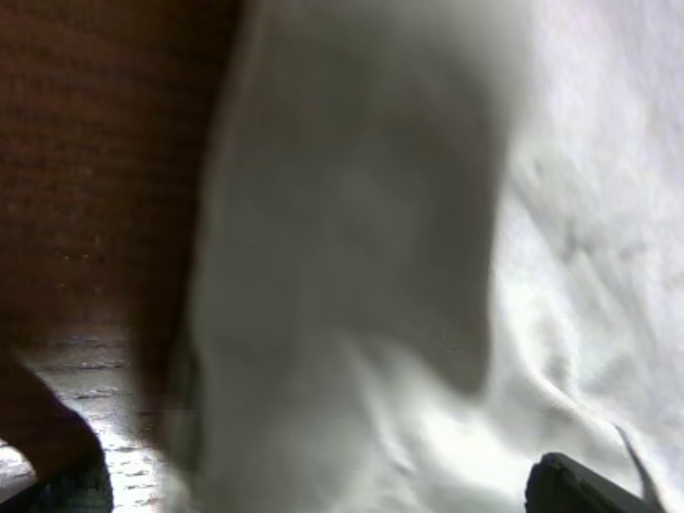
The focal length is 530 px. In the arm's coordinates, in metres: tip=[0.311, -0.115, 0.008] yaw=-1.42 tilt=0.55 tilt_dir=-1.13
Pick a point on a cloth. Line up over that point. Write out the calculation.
Cloth: pixel (598, 131)
Where the gripper would land: (264, 426)
Offset right in the image ≈ 0.096 m
Offset up in the image ≈ 0.061 m
Image right, in the arm's axes = (cos(yaw), sin(yaw)) = (cos(-1.42), sin(-1.42)) = (0.150, -0.989)
Image up, in the arm's axes = (-sin(yaw), cos(yaw)) = (0.989, 0.150)
Move = offset right · image right + offset up · image up = 0.096 · (0.150, -0.989) + 0.061 · (0.989, 0.150) = (0.075, -0.086) m
New position = tip + move = (0.311, -0.115) + (0.075, -0.086) = (0.386, -0.201) m
Distance to move = √(0.075² + (-0.086)²) = 0.114 m
Lined up to begin with (within 0.02 m)? 0.114 ≥ 0.02, so no
